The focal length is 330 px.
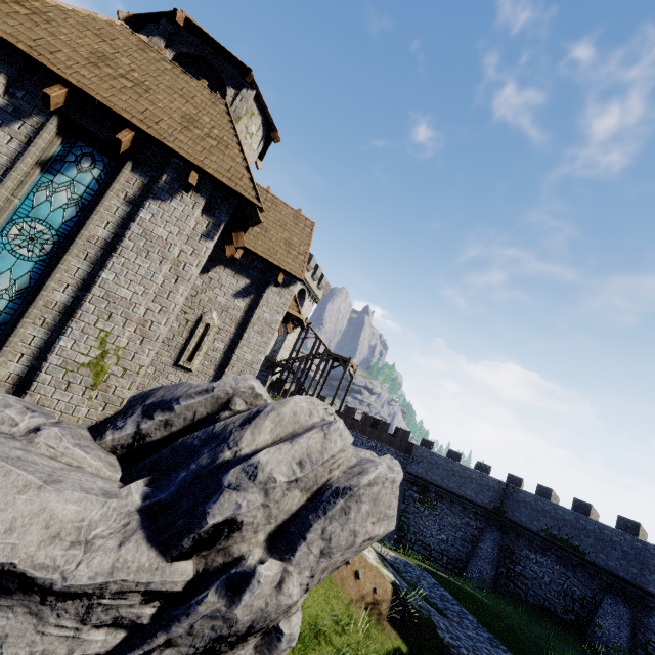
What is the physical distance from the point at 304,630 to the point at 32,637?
6318mm

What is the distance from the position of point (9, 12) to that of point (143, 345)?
674cm

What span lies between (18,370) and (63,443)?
1.94m

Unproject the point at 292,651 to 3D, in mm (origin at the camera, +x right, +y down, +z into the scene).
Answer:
(-840, 7704, 7789)

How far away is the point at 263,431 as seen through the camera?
6395mm

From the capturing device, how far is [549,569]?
77.7ft

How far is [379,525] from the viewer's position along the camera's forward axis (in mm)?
6773

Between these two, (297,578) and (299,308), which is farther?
(299,308)

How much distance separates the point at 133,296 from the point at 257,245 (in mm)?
4921

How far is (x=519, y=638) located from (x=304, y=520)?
58.7 ft

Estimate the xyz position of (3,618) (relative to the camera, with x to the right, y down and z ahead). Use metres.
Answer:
(-4.06, 3.65, 4.10)

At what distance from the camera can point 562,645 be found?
17.5 metres

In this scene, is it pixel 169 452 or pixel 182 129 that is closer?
pixel 169 452

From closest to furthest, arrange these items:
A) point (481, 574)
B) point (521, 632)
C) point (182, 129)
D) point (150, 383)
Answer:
1. point (182, 129)
2. point (150, 383)
3. point (521, 632)
4. point (481, 574)

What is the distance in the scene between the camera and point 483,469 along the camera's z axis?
32.8 m

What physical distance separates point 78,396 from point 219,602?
447cm

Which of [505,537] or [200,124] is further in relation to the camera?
[505,537]

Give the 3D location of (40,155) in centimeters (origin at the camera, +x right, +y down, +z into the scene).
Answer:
(-562, -338, 641)

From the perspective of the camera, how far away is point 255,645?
6152 mm

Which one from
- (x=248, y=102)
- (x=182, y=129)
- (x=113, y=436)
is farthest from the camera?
(x=248, y=102)

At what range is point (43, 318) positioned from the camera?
6.30 m

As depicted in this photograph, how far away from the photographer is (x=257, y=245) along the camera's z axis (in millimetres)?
10906

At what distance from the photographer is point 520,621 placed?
59.8ft
